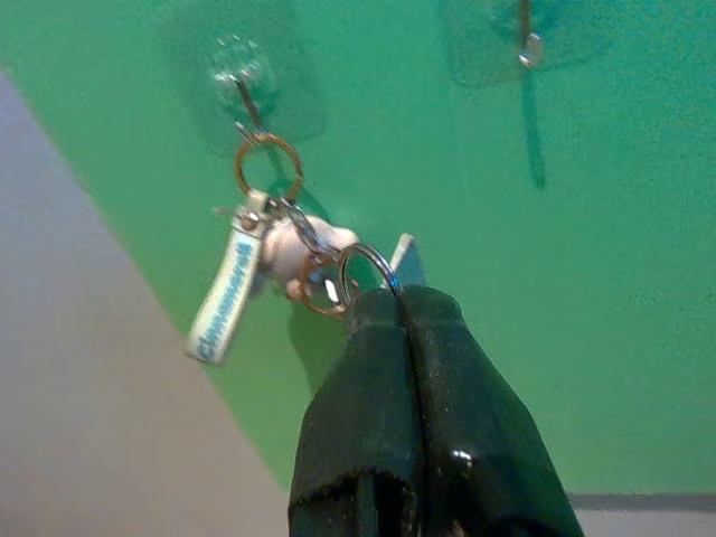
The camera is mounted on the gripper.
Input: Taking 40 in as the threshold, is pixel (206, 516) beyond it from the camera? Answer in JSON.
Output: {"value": false}
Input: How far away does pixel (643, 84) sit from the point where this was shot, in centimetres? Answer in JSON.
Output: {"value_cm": 14.4}
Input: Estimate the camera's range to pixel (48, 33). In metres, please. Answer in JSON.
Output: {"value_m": 0.158}
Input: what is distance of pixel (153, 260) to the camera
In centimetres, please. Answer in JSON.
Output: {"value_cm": 21.9}
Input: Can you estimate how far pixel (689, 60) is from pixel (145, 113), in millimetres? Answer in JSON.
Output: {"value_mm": 184}
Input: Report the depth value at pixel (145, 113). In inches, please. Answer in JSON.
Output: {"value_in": 6.7}
